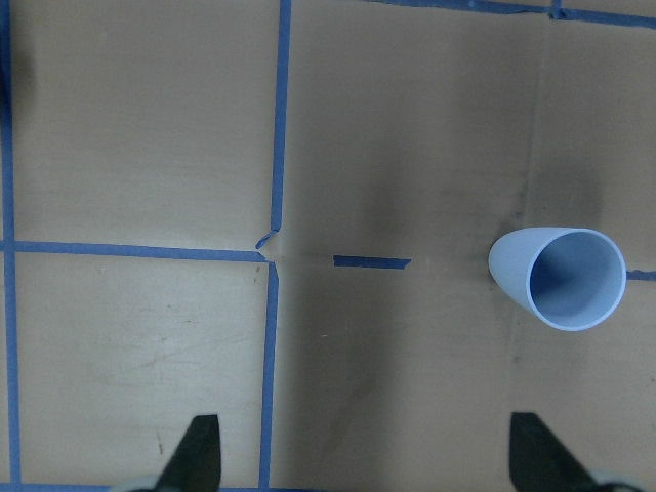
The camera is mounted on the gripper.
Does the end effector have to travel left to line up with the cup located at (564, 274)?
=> Nope
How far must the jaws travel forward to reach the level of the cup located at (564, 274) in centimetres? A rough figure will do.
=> Estimated 27 cm.
